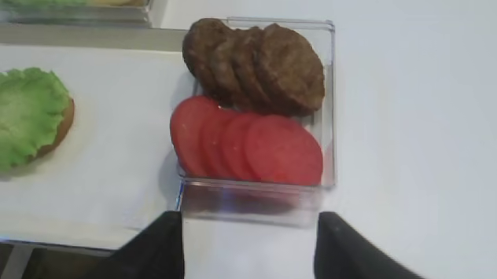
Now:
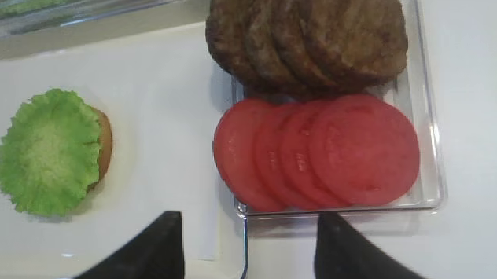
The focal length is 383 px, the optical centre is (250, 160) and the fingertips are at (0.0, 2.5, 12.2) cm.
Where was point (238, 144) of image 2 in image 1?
[191, 123]
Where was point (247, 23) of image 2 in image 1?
[214, 46]
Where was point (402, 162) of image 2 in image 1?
[309, 168]
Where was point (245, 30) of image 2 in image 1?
[212, 50]
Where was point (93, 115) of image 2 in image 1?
[65, 92]
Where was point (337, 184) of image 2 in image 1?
[261, 171]
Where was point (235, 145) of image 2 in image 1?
[188, 123]
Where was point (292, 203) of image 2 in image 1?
[224, 177]
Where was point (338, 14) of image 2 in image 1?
[280, 55]
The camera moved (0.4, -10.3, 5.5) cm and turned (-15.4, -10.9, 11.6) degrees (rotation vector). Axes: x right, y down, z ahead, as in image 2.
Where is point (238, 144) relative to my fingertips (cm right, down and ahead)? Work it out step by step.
Match in image 1: (191, 123)
Lens distortion: small
Without the rotation = (191, 123) rotated by (15.4, 10.9, -11.6) degrees = (246, 21)
Disparity in y = 21 - 144 = -123 px
Pixels from centre = 21 - 160 = -139 px
Depth = (focal length × move down - pixels from centre × move ahead) / disparity = (383 × (-10.3) - (-139) × 5.5) / (-123) = (-3944.9 - (-764.5)) / (-123) = -3180.4 / (-123) = 25.9 cm
Right of the camera = (x - centre x) × depth / focal length = (238 - 250) × 25.9 / 383 = -0.8 cm
Down from the camera = (y - centre y) × depth / focal length = (144 - 160) × 25.9 / 383 = -1.1 cm
From the fingertips = (right, down, depth) - fingertips = (-0.8, -1.1, 25.9) - (0.0, 2.5, 12.2) = (-0.8, -3.6, 13.7) cm
Is that point where the fingertips would close? no
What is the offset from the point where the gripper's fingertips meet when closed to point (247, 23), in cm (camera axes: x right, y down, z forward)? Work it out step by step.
Match in image 1: (214, 46)
Lens distortion: small
Without the rotation = (214, 46) rotated by (15.4, 10.9, -11.6) degrees = (251, -74)
Disparity in y = -74 - 23 = -97 px
Pixels from centre = -74 - 160 = -234 px
Depth = (focal length × move down - pixels from centre × move ahead) / disparity = (383 × (-10.3) - (-234) × 5.5) / (-97) = (-3944.9 - (-1287)) / (-97) = -2657.9 / (-97) = 27.4 cm
Right of the camera = (x - centre x) × depth / focal length = (247 - 250) × 27.4 / 383 = -0.2 cm
Down from the camera = (y - centre y) × depth / focal length = (23 - 160) × 27.4 / 383 = -9.8 cm
From the fingertips = (right, down, depth) - fingertips = (-0.2, -9.8, 27.4) - (0.0, 2.5, 12.2) = (-0.2, -12.3, 15.2) cm
Is that point where the fingertips would close? no
